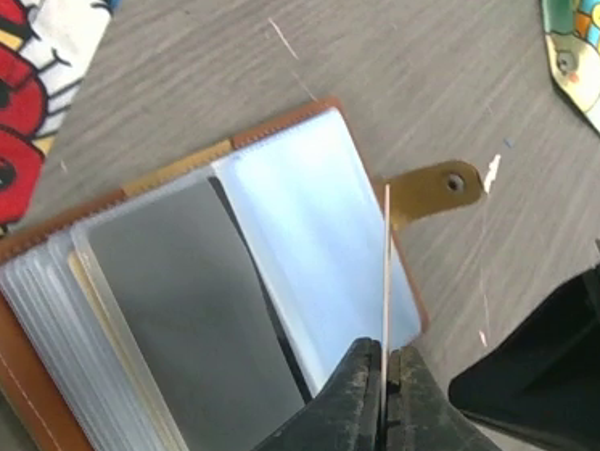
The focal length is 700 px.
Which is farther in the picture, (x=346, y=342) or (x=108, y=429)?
(x=346, y=342)

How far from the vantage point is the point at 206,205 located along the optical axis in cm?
21.2

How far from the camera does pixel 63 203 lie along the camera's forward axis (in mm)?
201

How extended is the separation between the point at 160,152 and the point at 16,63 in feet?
0.15

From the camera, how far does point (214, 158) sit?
0.755ft

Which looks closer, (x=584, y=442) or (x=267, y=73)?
(x=584, y=442)

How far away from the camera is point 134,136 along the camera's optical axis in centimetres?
22.0

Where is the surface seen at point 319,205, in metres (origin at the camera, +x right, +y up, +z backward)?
(0.008, 0.007, -0.249)

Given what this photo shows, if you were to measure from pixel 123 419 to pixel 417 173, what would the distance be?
0.16 meters

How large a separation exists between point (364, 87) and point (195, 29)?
85 mm

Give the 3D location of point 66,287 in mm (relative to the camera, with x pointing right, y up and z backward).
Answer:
(-56, -15, -177)

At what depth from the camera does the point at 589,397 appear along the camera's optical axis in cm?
22.1

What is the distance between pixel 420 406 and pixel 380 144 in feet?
0.70

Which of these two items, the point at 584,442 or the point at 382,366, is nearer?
the point at 382,366

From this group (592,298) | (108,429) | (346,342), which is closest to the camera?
(108,429)

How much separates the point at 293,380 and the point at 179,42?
0.380 feet

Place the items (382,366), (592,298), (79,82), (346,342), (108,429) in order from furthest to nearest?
(346,342) → (592,298) → (79,82) → (108,429) → (382,366)

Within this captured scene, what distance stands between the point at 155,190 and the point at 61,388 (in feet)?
0.19

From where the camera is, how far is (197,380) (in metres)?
0.20

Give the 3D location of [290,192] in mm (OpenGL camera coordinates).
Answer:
(-2, 11, -240)

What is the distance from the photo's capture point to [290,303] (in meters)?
0.23

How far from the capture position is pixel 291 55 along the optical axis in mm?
273

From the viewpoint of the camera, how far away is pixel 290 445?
8.7 centimetres
